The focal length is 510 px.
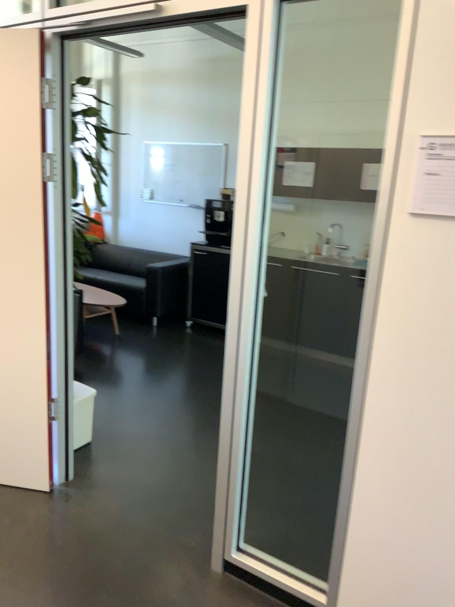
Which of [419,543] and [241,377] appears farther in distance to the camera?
[241,377]

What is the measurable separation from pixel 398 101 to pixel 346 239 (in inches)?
139

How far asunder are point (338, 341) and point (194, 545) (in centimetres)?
268

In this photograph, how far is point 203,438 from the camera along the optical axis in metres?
3.06

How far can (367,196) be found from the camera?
4.54 m

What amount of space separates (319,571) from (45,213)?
1.91 meters

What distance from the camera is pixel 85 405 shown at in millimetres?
2869

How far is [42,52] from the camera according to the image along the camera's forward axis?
209 centimetres

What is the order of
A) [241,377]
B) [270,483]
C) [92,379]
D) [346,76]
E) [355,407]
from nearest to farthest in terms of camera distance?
[355,407]
[241,377]
[270,483]
[92,379]
[346,76]

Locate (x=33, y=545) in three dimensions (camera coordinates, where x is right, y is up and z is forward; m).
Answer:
(-0.81, -1.04, 2.12)

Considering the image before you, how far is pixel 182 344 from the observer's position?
4.79m

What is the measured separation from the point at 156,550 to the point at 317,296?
2849 millimetres

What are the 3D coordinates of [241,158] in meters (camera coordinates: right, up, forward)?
(0.05, 0.46, 1.70)

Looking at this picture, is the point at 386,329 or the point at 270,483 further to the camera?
the point at 270,483

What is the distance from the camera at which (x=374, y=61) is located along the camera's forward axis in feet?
14.5

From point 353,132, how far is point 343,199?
66 centimetres

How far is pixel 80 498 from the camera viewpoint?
246cm

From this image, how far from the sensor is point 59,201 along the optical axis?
225 cm

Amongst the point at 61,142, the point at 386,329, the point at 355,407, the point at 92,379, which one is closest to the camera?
the point at 386,329

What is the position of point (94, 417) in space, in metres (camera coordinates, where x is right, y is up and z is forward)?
(-0.85, -0.78, 3.28)

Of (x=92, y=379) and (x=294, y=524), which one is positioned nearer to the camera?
(x=294, y=524)

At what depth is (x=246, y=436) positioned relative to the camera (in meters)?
2.00

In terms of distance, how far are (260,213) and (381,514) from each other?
1.07 m
